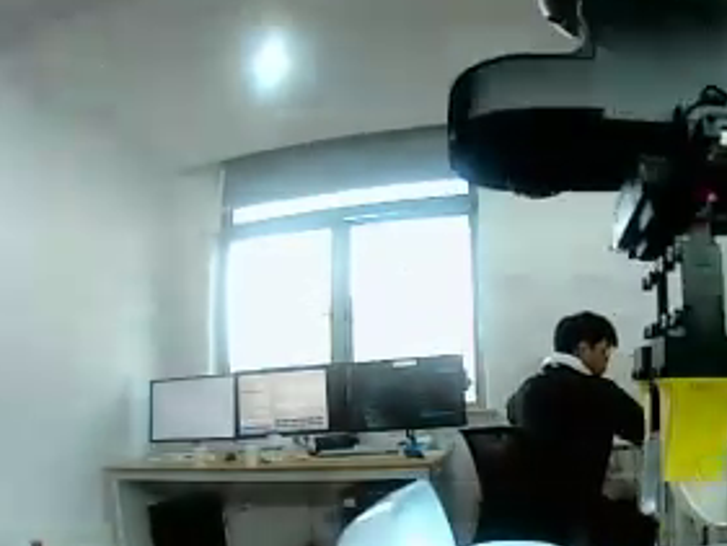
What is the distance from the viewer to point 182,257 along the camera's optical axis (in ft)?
10.946

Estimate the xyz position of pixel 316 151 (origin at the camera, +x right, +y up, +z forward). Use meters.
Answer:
(-0.314, 0.762, 3.363)

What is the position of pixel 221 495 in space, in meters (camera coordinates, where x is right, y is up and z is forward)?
(-0.884, -1.218, 2.925)

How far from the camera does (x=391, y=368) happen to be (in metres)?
2.611

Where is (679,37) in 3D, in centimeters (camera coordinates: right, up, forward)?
(10.0, 9.0, 15.6)

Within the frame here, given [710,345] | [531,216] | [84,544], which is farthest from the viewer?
[531,216]

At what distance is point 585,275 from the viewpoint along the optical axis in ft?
9.034

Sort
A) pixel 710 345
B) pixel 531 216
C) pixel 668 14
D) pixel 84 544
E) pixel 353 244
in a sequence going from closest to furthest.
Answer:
pixel 710 345 < pixel 668 14 < pixel 84 544 < pixel 531 216 < pixel 353 244

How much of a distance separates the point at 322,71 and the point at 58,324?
175.2cm

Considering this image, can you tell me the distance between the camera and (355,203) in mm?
3317

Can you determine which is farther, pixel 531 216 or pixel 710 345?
pixel 531 216

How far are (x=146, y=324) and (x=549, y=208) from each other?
2.376 m

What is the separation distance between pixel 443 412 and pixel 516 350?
1.893 ft

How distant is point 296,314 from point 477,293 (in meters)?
1.073

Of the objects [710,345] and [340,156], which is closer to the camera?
[710,345]

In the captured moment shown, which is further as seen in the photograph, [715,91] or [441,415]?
[441,415]

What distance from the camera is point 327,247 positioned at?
329.6 cm

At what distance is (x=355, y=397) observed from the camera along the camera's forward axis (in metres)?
2.610

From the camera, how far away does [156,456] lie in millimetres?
2744

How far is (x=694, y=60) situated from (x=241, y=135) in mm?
3230

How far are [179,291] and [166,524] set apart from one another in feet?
4.458

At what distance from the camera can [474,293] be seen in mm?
2935

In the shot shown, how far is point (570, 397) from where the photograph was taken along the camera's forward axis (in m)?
1.582
